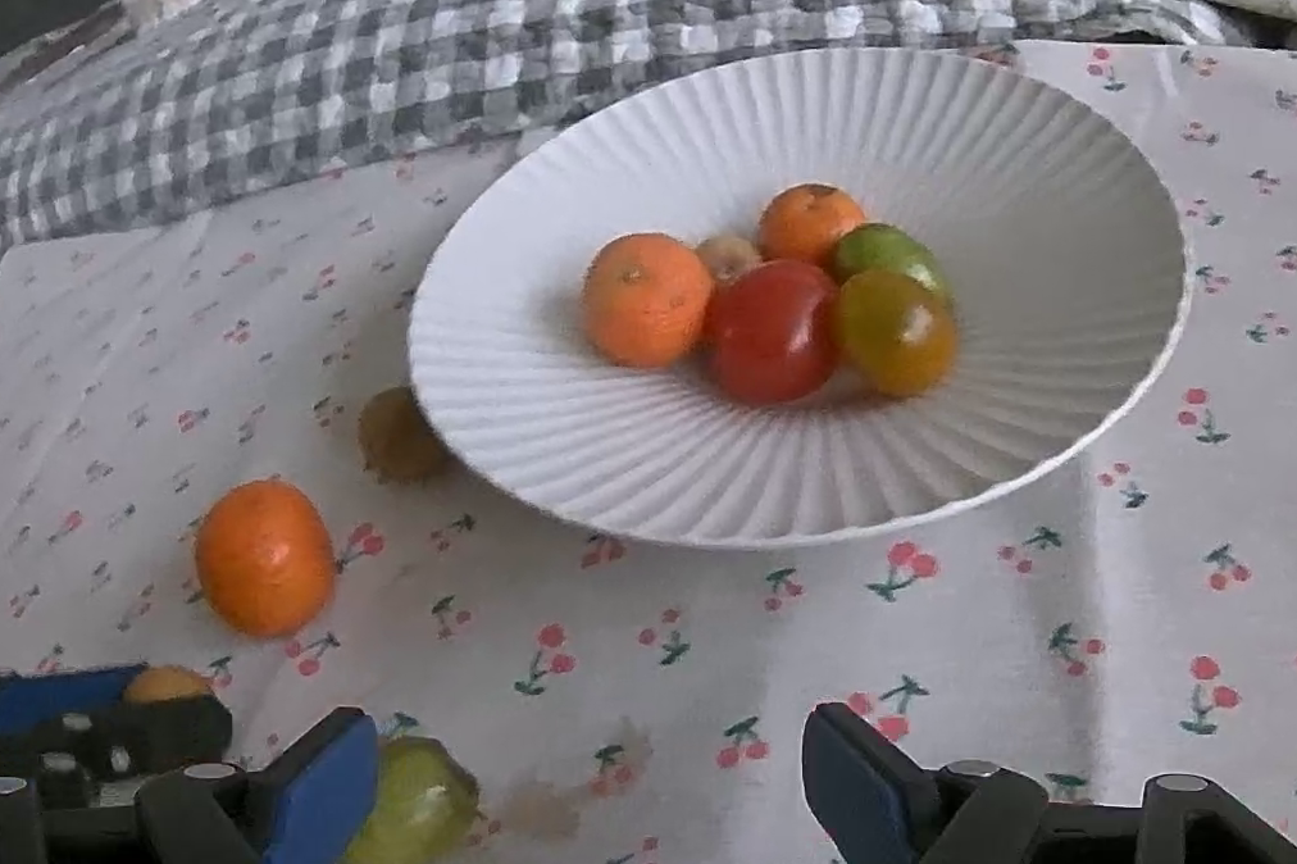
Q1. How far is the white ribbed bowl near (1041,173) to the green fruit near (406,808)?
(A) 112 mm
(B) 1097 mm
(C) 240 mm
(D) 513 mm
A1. C

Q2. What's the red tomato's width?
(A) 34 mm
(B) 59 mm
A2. A

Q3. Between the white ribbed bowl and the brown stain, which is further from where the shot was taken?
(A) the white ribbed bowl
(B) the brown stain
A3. A

